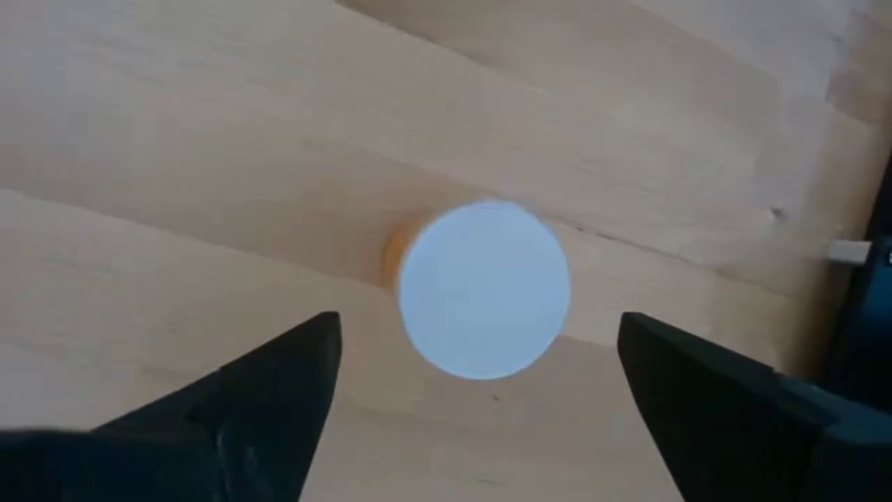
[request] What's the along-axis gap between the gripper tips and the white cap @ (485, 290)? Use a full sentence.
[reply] The axial distance from the jaws to the white cap @ (485, 290) is 6 millimeters.
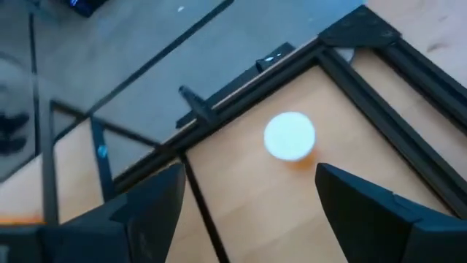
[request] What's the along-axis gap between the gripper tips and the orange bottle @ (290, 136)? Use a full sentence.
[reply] The axial distance from the jaws to the orange bottle @ (290, 136) is 98 millimeters.
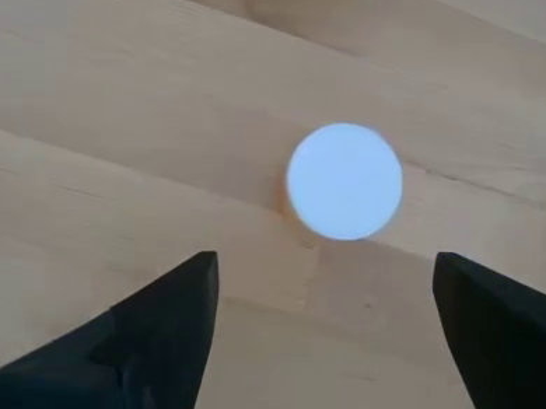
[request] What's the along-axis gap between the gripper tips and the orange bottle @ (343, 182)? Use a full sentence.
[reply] The axial distance from the jaws to the orange bottle @ (343, 182) is 66 millimeters.
